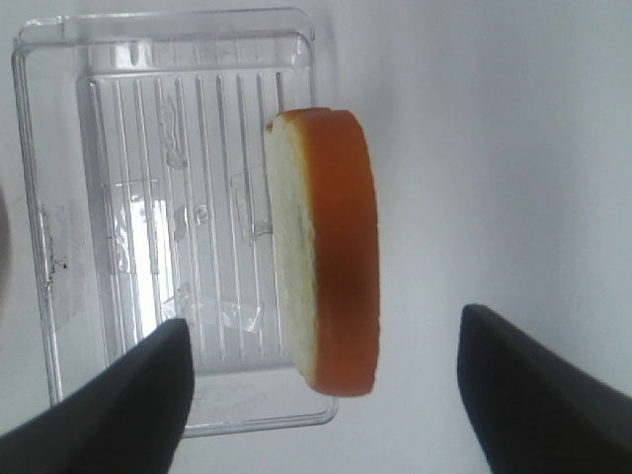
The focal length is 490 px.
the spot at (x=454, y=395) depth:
30.1 cm
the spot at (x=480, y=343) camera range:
10.5 cm
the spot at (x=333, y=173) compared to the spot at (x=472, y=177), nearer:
The spot at (x=333, y=173)
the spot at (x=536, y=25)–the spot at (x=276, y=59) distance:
15.1 cm
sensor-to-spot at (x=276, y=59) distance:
27.5 cm
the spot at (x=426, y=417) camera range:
30.1 cm
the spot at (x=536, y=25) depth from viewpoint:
28.7 cm
